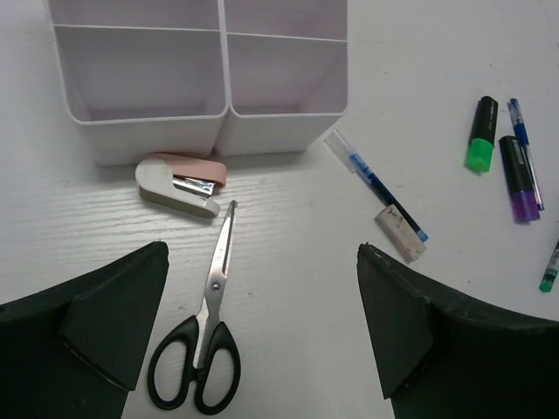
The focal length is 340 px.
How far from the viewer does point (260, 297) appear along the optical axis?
0.274 meters

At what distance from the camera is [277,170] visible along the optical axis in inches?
12.07

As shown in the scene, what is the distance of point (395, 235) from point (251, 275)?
142 mm

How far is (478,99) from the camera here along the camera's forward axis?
0.425 metres

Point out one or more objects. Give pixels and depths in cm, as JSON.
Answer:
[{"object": "long beige eraser", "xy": [400, 234], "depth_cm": 32.1}]

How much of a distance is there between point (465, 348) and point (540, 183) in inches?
18.60

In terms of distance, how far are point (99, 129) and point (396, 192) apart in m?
0.270

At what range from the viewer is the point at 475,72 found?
436 mm

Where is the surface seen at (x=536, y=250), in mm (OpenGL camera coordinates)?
(306, -44, -393)

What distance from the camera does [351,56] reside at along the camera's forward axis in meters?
0.371

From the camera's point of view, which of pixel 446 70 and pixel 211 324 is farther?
pixel 446 70

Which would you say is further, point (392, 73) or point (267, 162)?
point (392, 73)

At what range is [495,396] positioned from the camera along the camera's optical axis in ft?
0.199

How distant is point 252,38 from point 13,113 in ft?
0.596

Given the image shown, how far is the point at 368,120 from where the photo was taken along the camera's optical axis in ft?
1.170

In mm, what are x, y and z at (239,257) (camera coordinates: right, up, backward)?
(-27, -36, -276)

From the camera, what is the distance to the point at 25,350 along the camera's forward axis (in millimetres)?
67

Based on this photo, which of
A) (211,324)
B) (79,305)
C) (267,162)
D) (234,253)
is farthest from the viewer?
(267,162)
